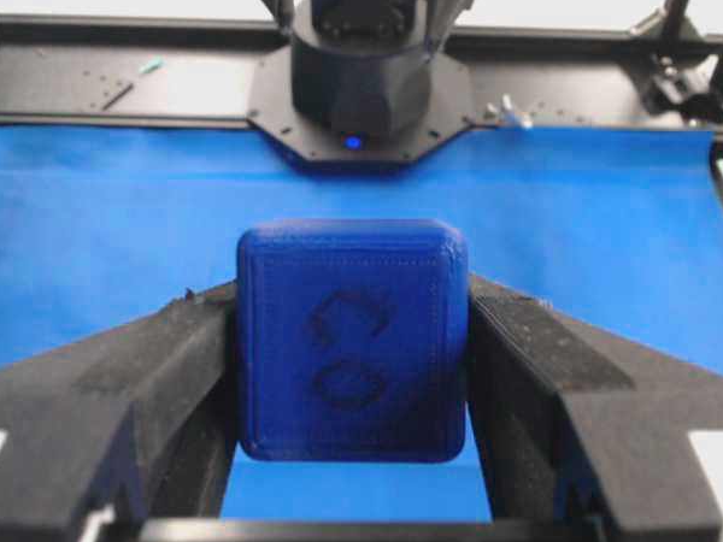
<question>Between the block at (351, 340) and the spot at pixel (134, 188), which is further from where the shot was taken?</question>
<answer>The spot at pixel (134, 188) is the farther one.</answer>
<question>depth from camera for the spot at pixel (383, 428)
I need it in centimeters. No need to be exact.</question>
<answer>The spot at pixel (383, 428) sits about 13 cm away.</answer>
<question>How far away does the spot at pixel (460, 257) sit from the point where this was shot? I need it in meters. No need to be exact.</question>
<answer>Roughly 0.13 m from the viewpoint.</answer>
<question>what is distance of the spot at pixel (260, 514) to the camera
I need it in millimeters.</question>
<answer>About 452 mm from the camera.</answer>
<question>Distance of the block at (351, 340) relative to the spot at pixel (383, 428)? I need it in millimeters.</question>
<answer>approx 16 mm</answer>
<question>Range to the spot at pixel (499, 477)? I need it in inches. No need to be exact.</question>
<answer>5 in from the camera.</answer>
